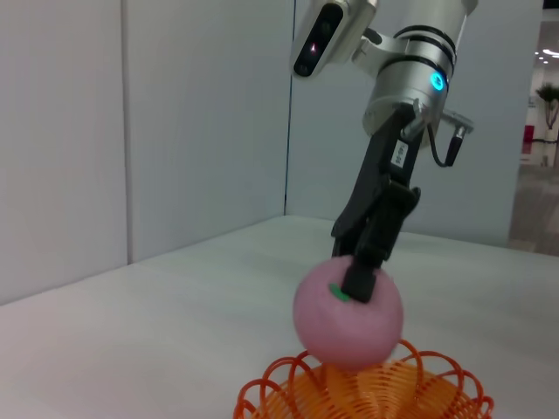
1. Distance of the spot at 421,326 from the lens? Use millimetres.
508 mm
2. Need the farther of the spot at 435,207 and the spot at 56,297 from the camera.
The spot at 435,207
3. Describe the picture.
A robot arm with a black gripper holds a round pink object above an orange basket on a white surface, with pale panels behind.
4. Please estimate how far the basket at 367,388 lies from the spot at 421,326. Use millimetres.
173 mm
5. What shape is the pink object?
Round, like a ball
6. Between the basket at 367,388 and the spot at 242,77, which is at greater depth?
The spot at 242,77
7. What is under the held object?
An orange basket is under the pink object held by the gripper.
